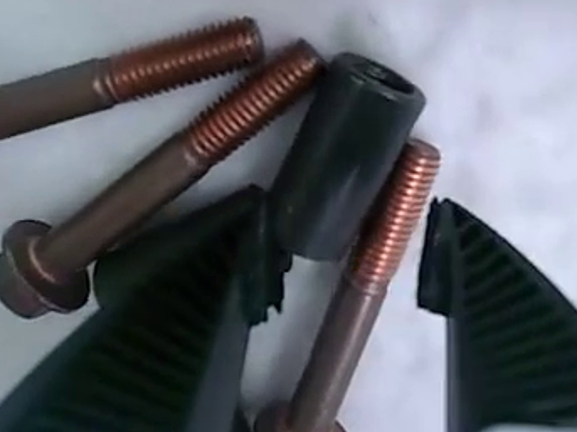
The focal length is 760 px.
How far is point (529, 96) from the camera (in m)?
0.14
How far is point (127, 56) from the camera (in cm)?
14.1
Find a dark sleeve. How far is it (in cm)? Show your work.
Pixel: (345, 153)
Edges: (290, 253), (384, 66)
Apparent span = √((384 - 290)² + (253 - 66)²) = 209 px
Real span ≈ 3.7 cm
Distance from the camera = focal length × real span / apparent span = 760 × 3.7 / 209 = 13.5 cm
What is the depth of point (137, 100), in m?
0.14
